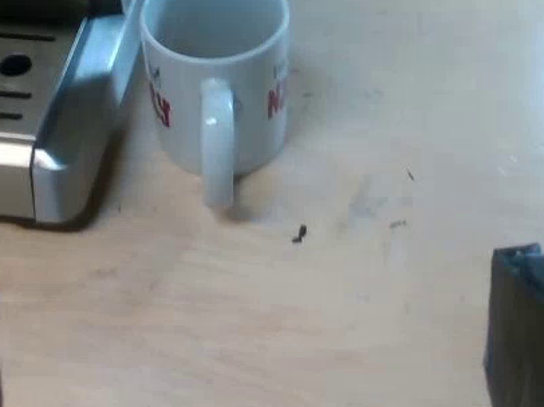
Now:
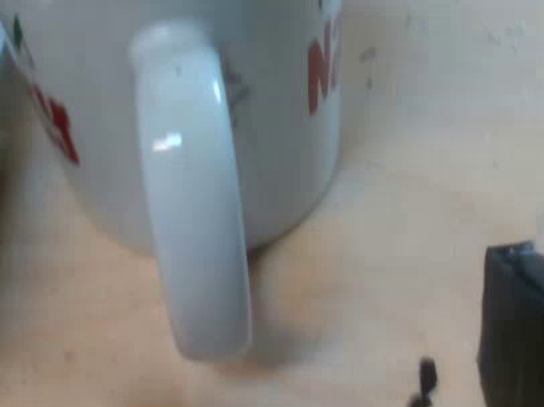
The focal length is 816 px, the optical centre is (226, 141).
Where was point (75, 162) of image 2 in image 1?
[168, 127]
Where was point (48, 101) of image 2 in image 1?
[162, 100]
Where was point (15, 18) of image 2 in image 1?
[157, 68]
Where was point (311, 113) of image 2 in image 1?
[269, 118]
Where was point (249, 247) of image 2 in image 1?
[237, 170]
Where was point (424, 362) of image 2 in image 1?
[302, 226]
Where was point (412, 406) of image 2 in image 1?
[294, 240]
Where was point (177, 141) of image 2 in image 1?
[214, 121]
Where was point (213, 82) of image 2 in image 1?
[229, 103]
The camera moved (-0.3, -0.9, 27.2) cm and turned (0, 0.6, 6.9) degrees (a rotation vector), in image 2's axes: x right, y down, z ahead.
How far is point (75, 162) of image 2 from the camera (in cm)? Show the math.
Match in image 1: (168, 127)
Lens distortion: small
Without the rotation = (168, 127) rotated by (0, -0.6, -6.9) degrees = (158, 135)
Parallax in x = 158 − 75 = 83 px
Pixels from centre = 158 − 226 = -68 px
Depth = (focal length × move right − pixels from centre × move ahead) / parallax = (816 × (-0.3) − (-68) × 27.2) / 83 = (-244.8 − (-1849.6)) / 83 = 1604.8 / 83 = 19.3 cm
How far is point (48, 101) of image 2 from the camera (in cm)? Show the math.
Match in image 1: (162, 100)
Lens distortion: small
Without the rotation = (162, 100) rotated by (0, -0.6, -6.9) degrees = (149, 108)
Parallax in x = 149 − 48 = 101 px
Pixels from centre = 149 − 226 = -77 px
Depth = (focal length × move right − pixels from centre × move ahead) / parallax = (816 × (-0.3) − (-77) × 27.2) / 101 = (-244.8 − (-2094.4)) / 101 = 1849.6 / 101 = 18.3 cm
